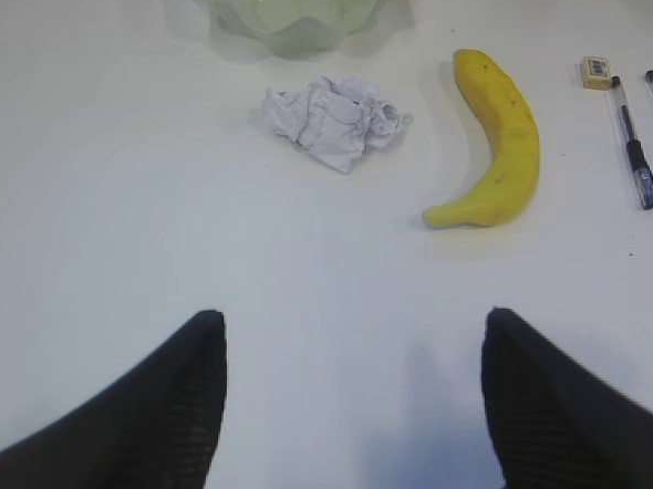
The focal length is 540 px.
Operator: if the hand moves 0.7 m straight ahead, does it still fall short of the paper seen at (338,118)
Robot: No
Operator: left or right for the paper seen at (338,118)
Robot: Left
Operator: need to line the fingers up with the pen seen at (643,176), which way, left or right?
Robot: Right
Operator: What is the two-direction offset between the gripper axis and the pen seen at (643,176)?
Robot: 0.232 m to the right / 0.062 m down
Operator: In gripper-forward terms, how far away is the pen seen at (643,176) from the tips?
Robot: 0.314 m
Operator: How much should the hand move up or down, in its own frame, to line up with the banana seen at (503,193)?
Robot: 0.058 m down
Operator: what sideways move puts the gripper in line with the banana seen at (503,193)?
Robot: 0.108 m to the right
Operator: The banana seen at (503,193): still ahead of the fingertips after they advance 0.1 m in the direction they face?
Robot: Yes
